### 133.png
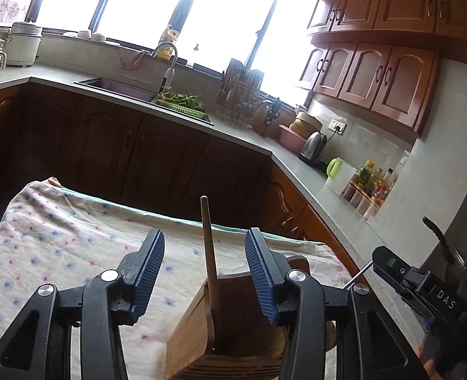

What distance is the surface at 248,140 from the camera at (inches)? 48.4
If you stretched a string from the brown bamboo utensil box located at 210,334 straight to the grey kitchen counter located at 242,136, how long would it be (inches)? 46.7
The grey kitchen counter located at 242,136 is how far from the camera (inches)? 49.3
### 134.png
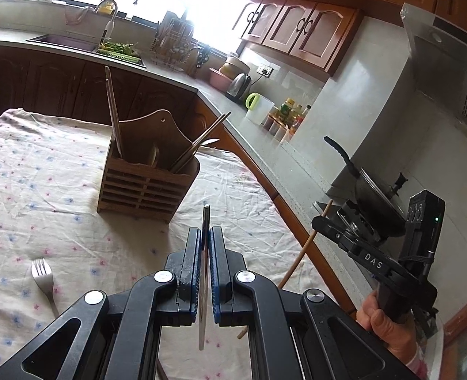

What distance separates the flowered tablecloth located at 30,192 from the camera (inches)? 10.4
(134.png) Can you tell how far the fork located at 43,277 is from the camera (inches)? 7.5
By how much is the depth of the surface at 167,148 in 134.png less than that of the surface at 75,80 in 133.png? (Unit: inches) 22.0
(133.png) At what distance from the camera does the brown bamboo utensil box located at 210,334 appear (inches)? 5.6
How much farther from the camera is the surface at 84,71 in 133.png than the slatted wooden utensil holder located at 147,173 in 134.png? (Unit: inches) 34.2
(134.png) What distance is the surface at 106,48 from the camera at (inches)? 40.1
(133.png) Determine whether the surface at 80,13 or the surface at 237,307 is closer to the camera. surface at 237,307
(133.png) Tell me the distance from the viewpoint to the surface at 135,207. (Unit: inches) 49.8
